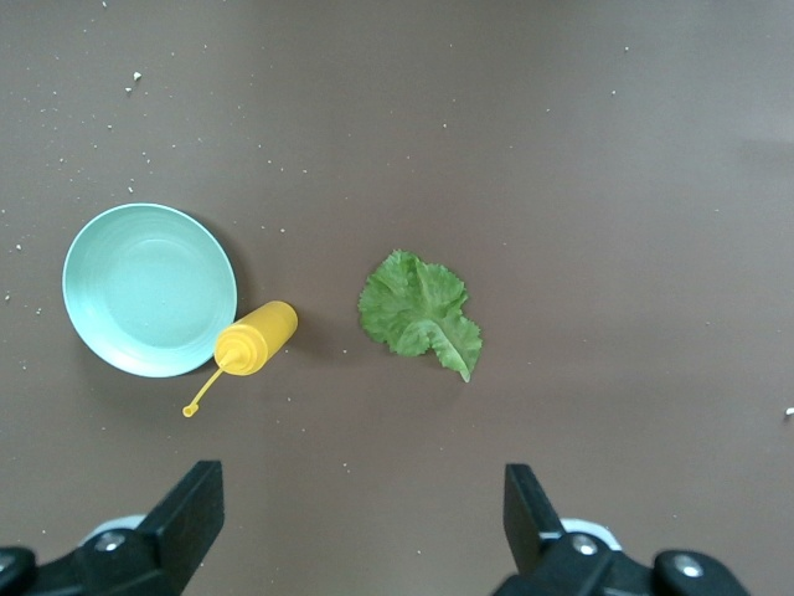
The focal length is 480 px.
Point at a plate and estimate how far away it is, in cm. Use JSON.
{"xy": [150, 288], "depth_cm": 55.7}
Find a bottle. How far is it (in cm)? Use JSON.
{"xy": [249, 342], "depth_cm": 41.8}
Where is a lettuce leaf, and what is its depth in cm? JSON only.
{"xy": [412, 298], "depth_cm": 55.1}
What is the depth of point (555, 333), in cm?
56.3
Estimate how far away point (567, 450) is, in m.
0.586
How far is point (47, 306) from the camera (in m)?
0.567
